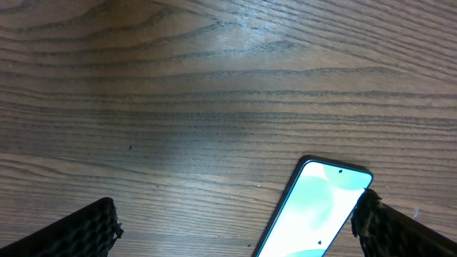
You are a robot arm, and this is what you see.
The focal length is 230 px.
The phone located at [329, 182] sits 210 millimeters from the camera.
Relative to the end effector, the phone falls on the right.
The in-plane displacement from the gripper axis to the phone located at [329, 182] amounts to 92 millimeters to the right and 64 millimeters down.
